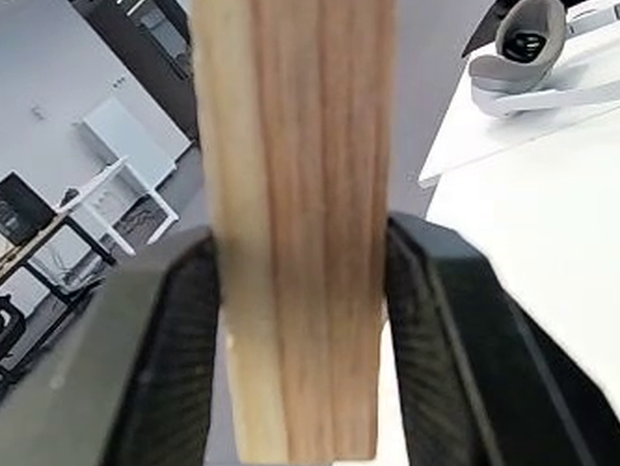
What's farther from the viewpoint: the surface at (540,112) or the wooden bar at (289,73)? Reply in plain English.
That's the surface at (540,112).

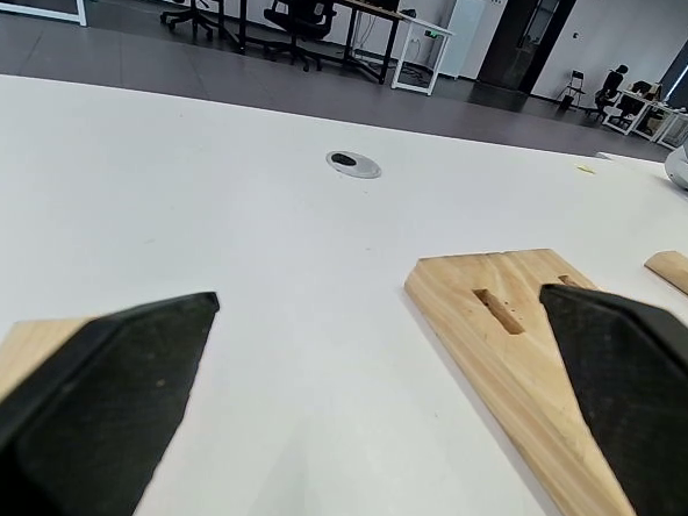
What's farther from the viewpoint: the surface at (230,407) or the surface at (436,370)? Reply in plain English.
That's the surface at (436,370).

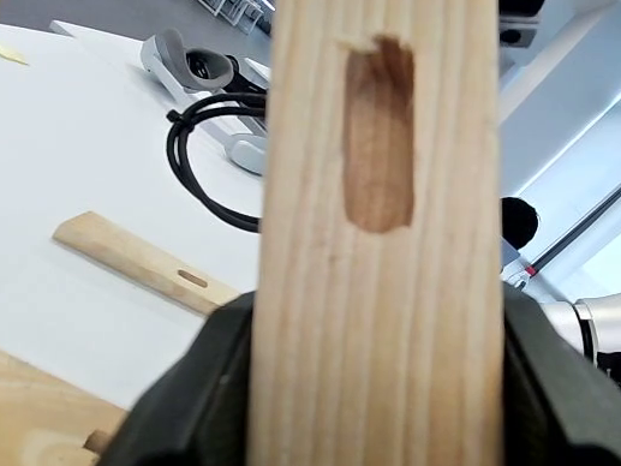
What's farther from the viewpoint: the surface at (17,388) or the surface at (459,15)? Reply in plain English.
That's the surface at (17,388).

